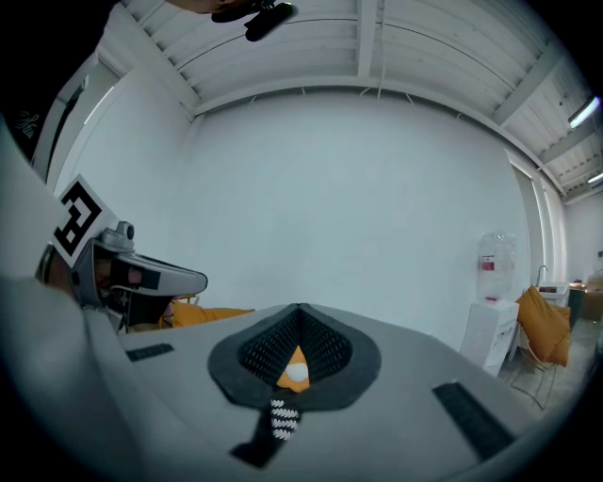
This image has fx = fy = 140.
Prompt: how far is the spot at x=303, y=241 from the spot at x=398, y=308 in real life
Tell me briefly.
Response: As the crow flies, the spot at x=398, y=308 to the spot at x=303, y=241 is 623 millimetres.

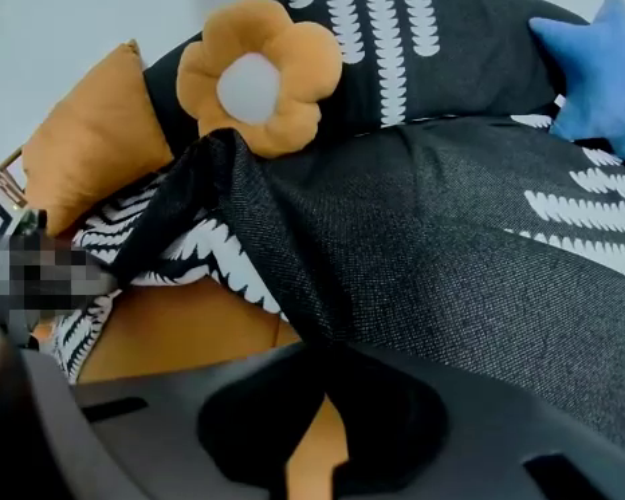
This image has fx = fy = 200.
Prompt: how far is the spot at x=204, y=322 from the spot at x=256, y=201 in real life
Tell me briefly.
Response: As the crow flies, the spot at x=256, y=201 to the spot at x=204, y=322 is 128 millimetres.

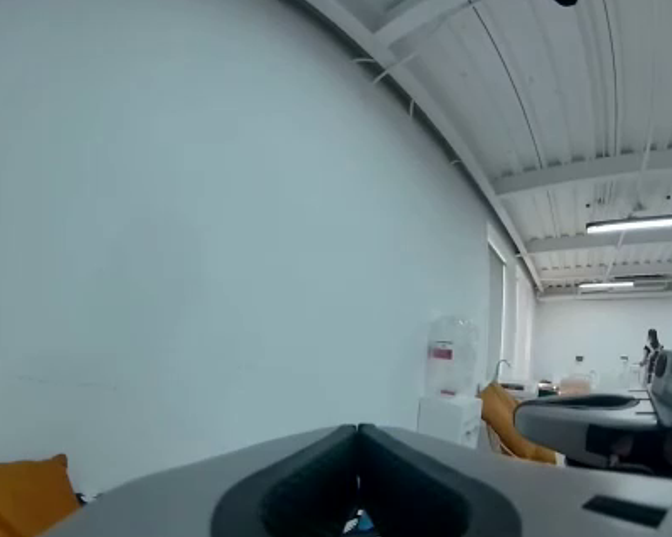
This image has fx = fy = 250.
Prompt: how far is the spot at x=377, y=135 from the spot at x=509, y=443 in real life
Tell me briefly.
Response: As the crow flies, the spot at x=509, y=443 to the spot at x=377, y=135 is 1743 millimetres.

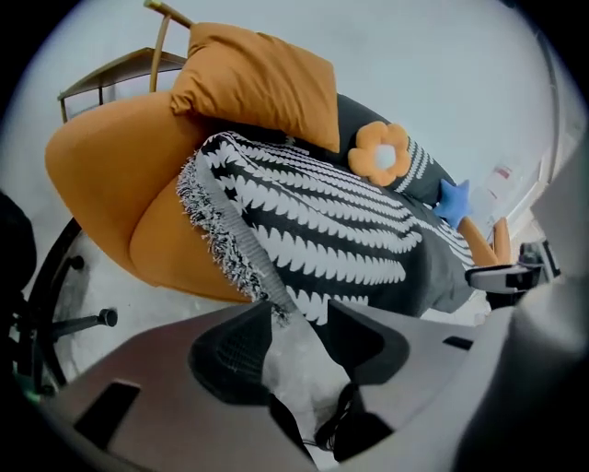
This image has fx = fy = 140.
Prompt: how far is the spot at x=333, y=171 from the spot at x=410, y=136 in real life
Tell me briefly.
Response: As the crow flies, the spot at x=410, y=136 to the spot at x=333, y=171 is 484 millimetres.

